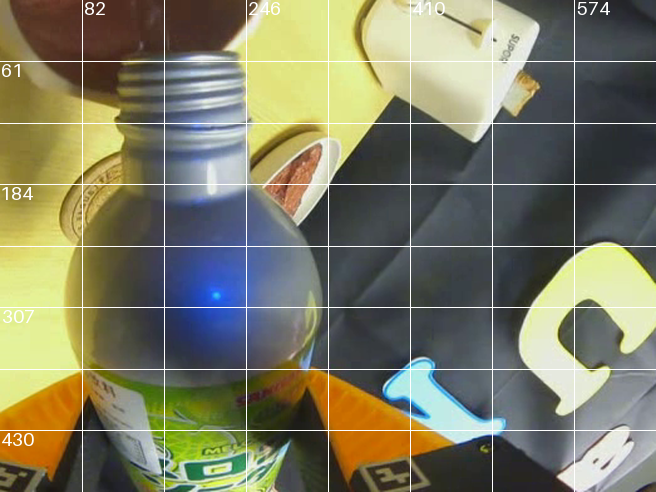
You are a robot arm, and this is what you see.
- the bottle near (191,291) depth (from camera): 3.0 in
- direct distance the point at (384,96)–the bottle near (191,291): 25.0 in
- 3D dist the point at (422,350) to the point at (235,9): 27.1 in
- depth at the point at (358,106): 22.5 in
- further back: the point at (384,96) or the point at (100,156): the point at (384,96)
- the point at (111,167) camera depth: 10.5 in
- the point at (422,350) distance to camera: 27.7 in
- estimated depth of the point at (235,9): 4.7 in
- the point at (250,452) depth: 4.2 in
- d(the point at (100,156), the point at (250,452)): 9.6 in
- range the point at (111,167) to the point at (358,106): 16.0 in
